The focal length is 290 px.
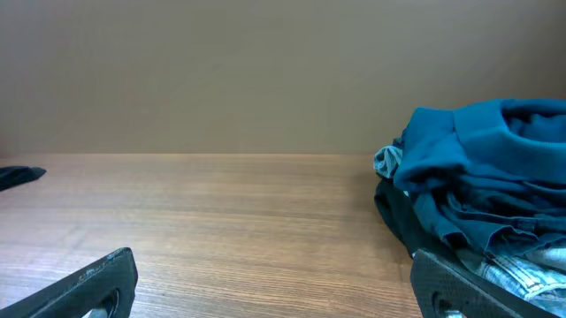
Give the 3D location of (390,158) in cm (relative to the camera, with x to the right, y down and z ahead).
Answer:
(16.2, 0.1, 42.2)

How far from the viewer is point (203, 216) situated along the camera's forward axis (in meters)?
0.45

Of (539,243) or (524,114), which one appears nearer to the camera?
(539,243)

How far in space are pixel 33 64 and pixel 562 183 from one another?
0.94m

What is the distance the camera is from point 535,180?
26.1 centimetres

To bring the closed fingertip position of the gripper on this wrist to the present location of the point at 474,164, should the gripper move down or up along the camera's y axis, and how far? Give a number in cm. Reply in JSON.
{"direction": "up", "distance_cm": 2.8}

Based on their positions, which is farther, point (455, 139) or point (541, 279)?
point (455, 139)

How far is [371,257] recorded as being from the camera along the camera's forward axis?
0.35m

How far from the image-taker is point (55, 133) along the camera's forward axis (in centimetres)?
73.9

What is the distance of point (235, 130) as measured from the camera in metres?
0.64

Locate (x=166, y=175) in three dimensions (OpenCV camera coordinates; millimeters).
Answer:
(-236, 36, 595)

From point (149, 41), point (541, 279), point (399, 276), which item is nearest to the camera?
point (541, 279)

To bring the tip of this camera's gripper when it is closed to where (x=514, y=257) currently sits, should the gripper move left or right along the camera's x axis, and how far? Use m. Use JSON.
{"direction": "right", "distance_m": 0.212}

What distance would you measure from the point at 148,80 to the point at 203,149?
0.19m

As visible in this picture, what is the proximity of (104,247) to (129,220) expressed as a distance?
2.45 inches

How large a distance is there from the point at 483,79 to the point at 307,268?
458 millimetres

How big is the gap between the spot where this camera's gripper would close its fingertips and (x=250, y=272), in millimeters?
269

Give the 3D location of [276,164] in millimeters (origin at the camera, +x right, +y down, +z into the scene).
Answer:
(-8, 14, 599)

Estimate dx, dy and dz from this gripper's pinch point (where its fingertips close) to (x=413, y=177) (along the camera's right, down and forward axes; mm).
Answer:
(152, -13, 231)

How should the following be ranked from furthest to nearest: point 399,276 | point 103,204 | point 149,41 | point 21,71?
1. point 21,71
2. point 149,41
3. point 103,204
4. point 399,276

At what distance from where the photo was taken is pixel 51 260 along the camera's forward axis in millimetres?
386

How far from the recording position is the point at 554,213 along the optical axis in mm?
252

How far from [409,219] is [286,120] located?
333 millimetres

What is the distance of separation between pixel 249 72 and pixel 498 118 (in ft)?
1.37

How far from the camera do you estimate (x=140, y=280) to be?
1.119 ft

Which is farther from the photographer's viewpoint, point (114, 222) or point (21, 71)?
point (21, 71)

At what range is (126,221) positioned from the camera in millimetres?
454
